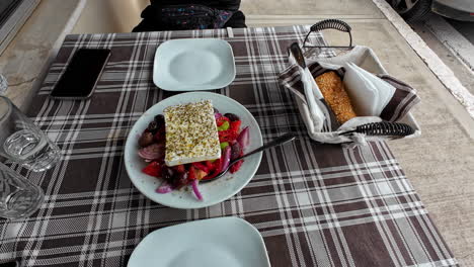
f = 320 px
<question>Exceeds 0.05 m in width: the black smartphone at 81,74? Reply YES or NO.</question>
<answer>YES</answer>
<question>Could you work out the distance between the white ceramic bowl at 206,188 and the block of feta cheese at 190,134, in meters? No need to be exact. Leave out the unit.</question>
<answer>0.10</answer>
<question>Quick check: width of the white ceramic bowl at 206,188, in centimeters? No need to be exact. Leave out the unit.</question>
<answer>22</answer>
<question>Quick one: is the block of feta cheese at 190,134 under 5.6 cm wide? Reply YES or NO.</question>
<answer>NO</answer>
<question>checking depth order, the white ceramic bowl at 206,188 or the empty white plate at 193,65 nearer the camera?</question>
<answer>white ceramic bowl</answer>
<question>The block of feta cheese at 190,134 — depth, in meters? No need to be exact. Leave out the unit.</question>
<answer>0.56</answer>
